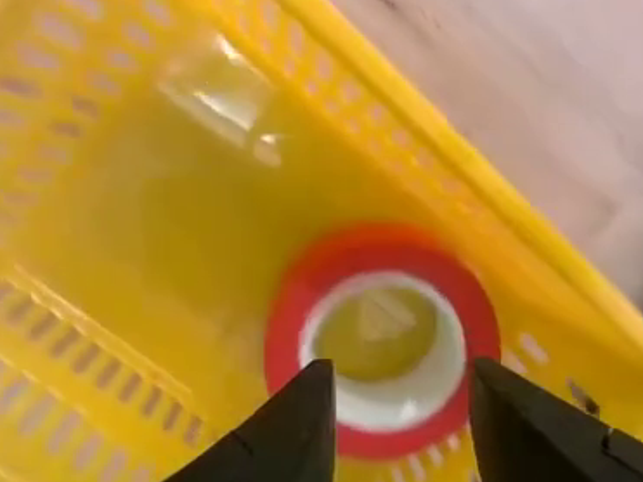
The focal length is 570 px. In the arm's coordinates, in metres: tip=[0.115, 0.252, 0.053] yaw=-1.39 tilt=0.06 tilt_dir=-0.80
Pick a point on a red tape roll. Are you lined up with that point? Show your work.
Red tape roll: at (366, 250)
Going straight down, the gripper lands at: (386, 298)
Offset right in the image ~ -0.006 m
Offset up in the image ~ 0.018 m
Image right, in the arm's axes = (cos(yaw), sin(yaw)) = (cos(-1.39), sin(-1.39)) = (0.180, -0.984)
Image up, in the arm's axes = (-sin(yaw), cos(yaw)) = (0.984, 0.180)
Move = offset right * image right + offset up * image up = -0.006 * (0.180, -0.984) + 0.018 * (0.984, 0.180) = (0.017, 0.009) m
Goal = tip + move = (0.115, 0.252) + (0.017, 0.009) = (0.132, 0.261) m
Length of the move = sqrt(0.017**2 + 0.009**2) = 0.019 m
Lined up (within 0.02 m)? 0.019 < 0.02, so yes
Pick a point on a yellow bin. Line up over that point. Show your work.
Yellow bin: at (146, 130)
Going straight down, the gripper lands at: (386, 298)
Offset right in the image ~ -0.064 m
Offset up in the image ~ 0.047 m
Image right, in the arm's axes = (cos(yaw), sin(yaw)) = (cos(-1.39), sin(-1.39)) = (0.180, -0.984)
Image up, in the arm's axes = (-sin(yaw), cos(yaw)) = (0.984, 0.180)
Move = offset right * image right + offset up * image up = -0.064 * (0.180, -0.984) + 0.047 * (0.984, 0.180) = (0.035, 0.071) m
Goal = tip + move = (0.115, 0.252) + (0.035, 0.071) = (0.150, 0.323) m
Length of the move = sqrt(0.035**2 + 0.071**2) = 0.079 m
Lined up before the move (within 0.02 m)? 0.079 >= 0.02, so no
